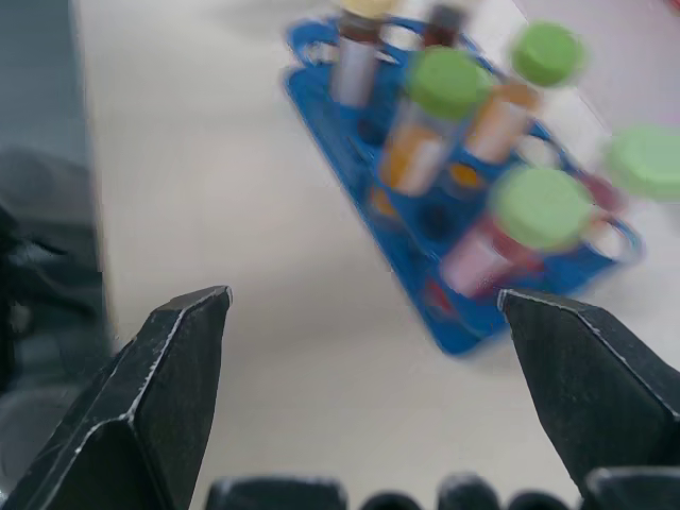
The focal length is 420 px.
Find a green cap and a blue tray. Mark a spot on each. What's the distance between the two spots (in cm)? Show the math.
Green cap: at (548, 53), depth ≈ 20.1 cm
Blue tray: at (326, 121), depth ≈ 29.4 cm
Offset across the image ≈ 10.9 cm
Depth offset = 29.4 - 20.1 = 9.3 cm
Total distance = √(offset across the image² + depth offset²) = √(10.9² + 9.3²) = 14.3 cm
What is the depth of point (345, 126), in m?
0.263
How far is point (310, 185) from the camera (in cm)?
29.0
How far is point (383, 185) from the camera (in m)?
0.242
